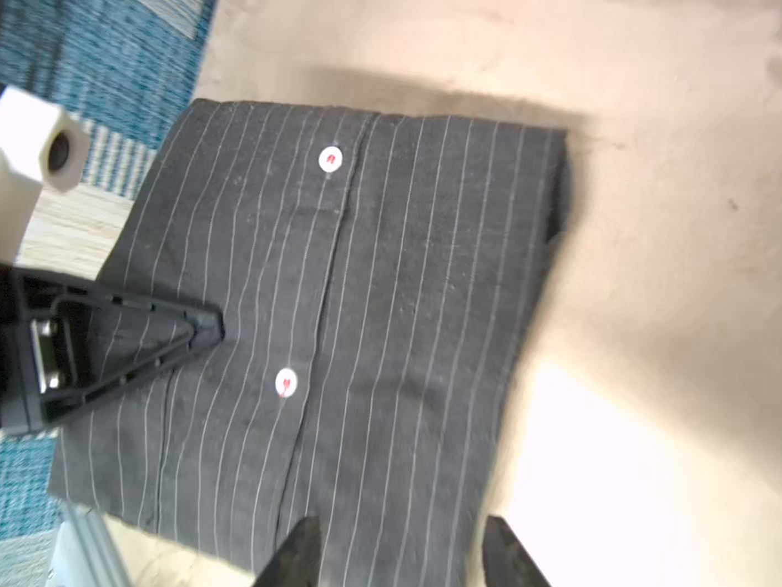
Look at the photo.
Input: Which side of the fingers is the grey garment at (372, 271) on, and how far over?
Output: 12 mm to the left
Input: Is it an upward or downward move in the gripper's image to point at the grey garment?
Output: up
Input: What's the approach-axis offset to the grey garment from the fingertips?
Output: 112 mm
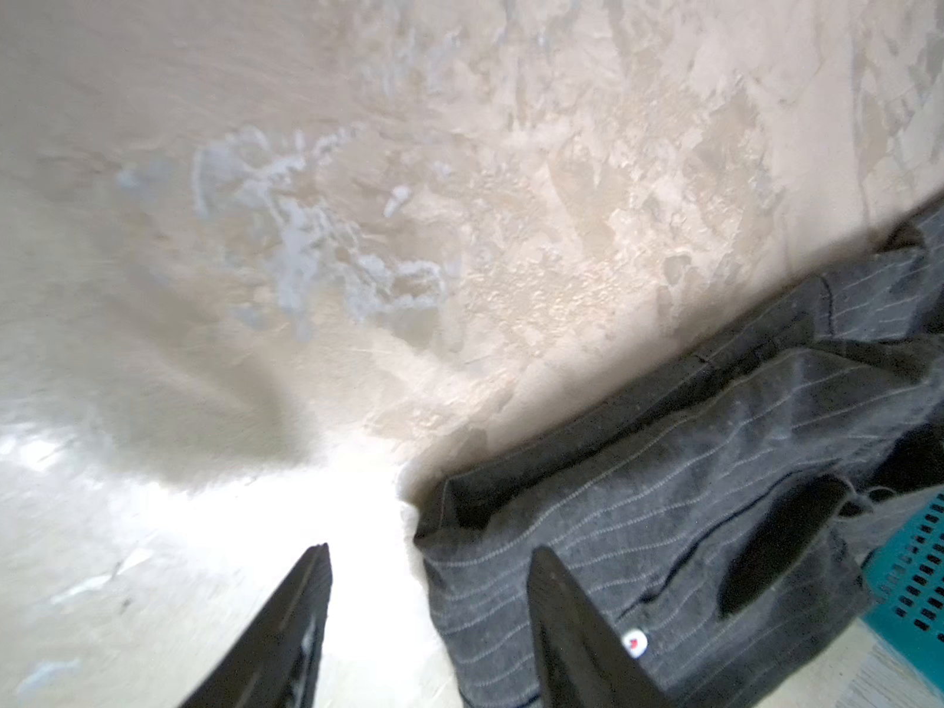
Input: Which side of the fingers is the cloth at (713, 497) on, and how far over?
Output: 115 mm to the right
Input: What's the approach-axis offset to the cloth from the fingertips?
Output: 53 mm
